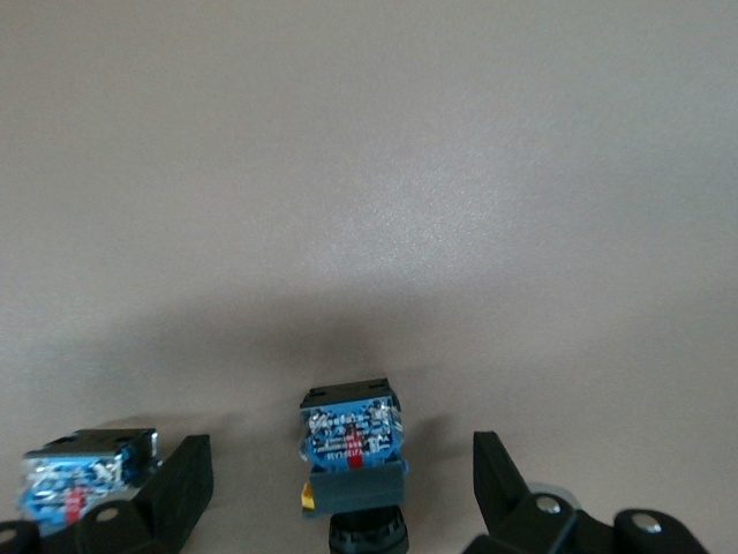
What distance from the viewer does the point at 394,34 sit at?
0.18 metres

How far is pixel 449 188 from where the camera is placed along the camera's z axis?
0.18 metres

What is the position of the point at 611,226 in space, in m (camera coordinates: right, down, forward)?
(0.100, -0.022, 0.184)

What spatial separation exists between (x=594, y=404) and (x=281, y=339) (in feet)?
0.43

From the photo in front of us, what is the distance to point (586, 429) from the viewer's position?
0.18 metres

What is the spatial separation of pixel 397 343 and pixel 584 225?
0.300ft

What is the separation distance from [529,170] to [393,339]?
90 mm

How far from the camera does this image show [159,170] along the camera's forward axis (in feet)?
0.59

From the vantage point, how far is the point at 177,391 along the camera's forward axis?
18.1 cm

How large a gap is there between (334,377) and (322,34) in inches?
5.54

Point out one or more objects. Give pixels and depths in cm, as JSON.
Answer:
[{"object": "blue-bodied button", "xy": [353, 446], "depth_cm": 15.9}]

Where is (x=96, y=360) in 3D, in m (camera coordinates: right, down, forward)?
(-0.112, 0.033, 0.180)

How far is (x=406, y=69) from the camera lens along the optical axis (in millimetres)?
182

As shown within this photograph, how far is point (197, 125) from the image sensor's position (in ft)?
0.59

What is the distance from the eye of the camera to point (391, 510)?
164 millimetres
